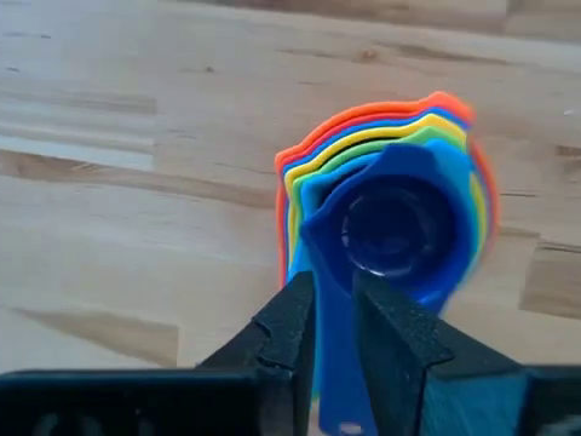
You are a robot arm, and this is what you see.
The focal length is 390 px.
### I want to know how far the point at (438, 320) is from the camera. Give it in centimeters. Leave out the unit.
7.4

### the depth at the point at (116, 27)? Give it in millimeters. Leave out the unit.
205

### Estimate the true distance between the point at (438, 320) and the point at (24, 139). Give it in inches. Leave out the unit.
9.8

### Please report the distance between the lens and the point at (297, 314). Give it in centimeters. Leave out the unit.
7.7

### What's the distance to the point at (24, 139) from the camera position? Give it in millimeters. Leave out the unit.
230

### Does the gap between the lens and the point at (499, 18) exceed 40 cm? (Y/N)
N.

